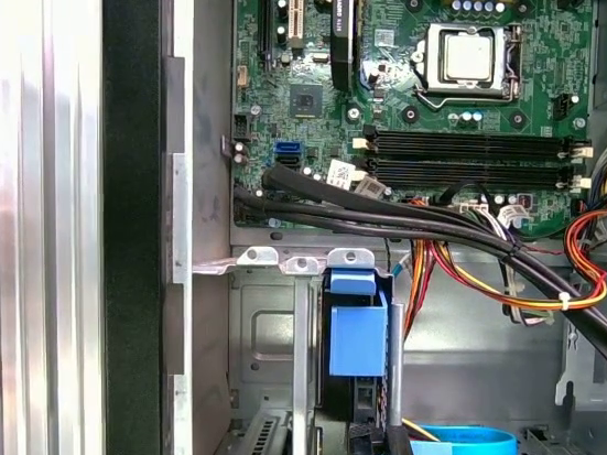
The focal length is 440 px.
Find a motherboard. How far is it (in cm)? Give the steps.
Location: (390, 99)
Endpoints: (233, 110), (586, 117)
Size in pixels = sqrt((586 - 233)^2 + (117 - 110)^2) = 353 px
Physical size ≈ 24.3 cm
Distance from the camera = focal length * physical size / size in pixels = 440 * 24.3 / 353 = 30.3 cm
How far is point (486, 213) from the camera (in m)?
0.272
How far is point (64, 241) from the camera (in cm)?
31.1
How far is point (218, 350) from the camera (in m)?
0.282
